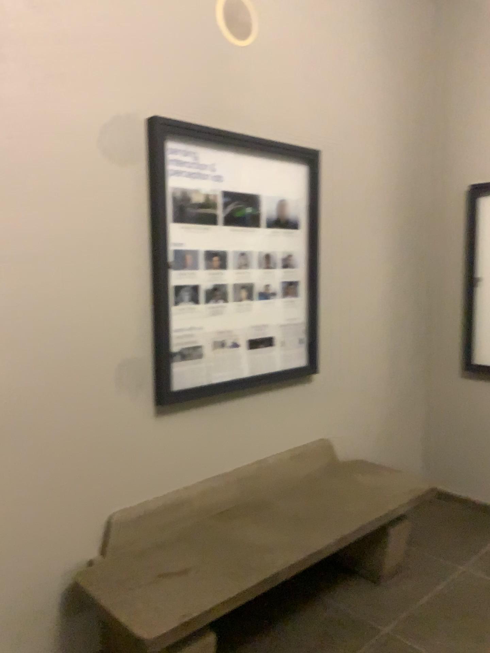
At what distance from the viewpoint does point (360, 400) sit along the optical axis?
10.5 ft

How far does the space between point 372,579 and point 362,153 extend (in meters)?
2.23

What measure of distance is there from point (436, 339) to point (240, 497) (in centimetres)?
177

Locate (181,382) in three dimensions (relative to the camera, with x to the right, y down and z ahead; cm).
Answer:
(-26, 27, 231)

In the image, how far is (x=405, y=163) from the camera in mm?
3387

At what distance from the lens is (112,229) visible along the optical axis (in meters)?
2.06

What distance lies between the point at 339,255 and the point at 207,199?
0.96 metres

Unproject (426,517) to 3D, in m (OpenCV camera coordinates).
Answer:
(1.09, 1.19, 3.30)

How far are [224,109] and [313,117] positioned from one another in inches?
23.6

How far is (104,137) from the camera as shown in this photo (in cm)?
200

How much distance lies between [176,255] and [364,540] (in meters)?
1.69

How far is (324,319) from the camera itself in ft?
9.61

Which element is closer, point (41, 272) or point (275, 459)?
point (41, 272)

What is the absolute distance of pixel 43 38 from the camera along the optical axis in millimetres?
1835

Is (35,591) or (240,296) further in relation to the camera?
(240,296)

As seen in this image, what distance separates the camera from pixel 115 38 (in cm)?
201

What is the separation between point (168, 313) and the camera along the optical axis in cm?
224

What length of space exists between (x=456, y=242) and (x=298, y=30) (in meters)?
1.57

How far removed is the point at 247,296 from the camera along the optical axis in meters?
2.53

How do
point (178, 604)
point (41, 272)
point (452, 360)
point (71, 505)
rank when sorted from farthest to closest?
point (452, 360) > point (71, 505) > point (41, 272) > point (178, 604)

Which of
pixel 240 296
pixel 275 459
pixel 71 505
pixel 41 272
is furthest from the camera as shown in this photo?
pixel 275 459

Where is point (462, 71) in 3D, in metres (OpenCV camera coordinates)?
(1.30, -1.48, 3.29)

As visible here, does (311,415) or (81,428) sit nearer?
(81,428)
